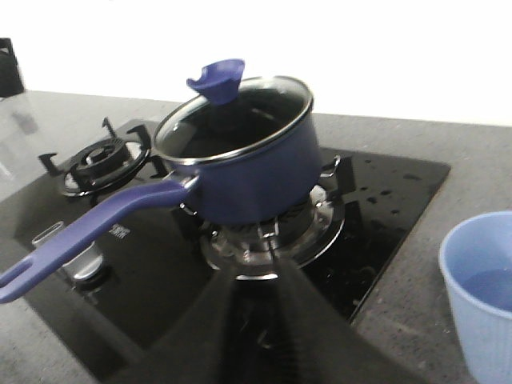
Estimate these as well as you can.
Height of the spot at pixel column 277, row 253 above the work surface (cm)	1.6
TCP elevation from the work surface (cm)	21.4
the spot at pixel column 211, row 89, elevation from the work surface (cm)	18.7
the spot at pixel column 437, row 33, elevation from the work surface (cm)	12.1
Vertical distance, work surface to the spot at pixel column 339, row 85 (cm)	5.2
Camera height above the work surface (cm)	30.4
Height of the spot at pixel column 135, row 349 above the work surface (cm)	0.0
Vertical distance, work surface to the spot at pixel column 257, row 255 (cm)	1.8
